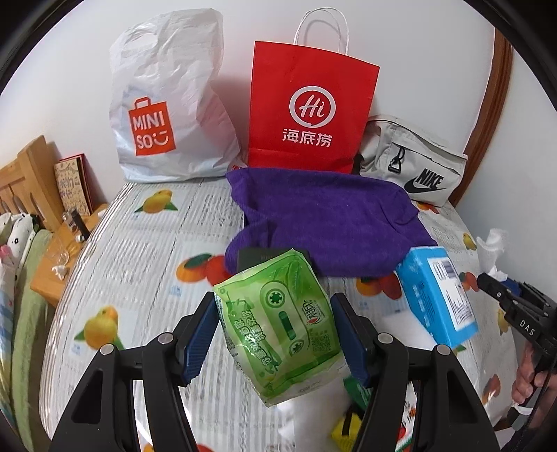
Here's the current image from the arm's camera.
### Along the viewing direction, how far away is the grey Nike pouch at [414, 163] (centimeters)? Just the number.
38.6

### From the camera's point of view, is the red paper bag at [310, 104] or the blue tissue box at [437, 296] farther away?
red paper bag

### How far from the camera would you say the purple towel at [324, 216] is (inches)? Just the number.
14.1

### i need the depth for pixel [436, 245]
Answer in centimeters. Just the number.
30.7

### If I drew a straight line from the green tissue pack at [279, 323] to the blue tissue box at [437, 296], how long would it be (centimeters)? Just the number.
24.1

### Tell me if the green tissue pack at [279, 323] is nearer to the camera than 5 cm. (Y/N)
N

